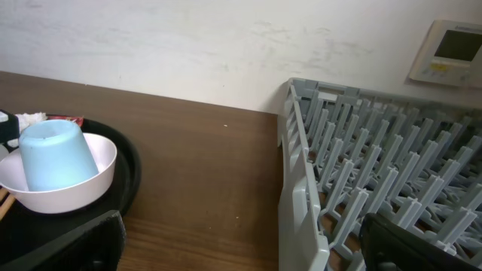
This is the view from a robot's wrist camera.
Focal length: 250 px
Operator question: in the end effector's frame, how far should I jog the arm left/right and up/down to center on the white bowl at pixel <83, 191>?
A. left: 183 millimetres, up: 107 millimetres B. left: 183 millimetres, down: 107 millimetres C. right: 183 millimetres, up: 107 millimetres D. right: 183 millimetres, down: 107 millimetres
B. left: 183 millimetres, down: 107 millimetres
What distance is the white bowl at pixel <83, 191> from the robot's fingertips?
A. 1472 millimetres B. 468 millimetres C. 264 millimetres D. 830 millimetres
C. 264 millimetres
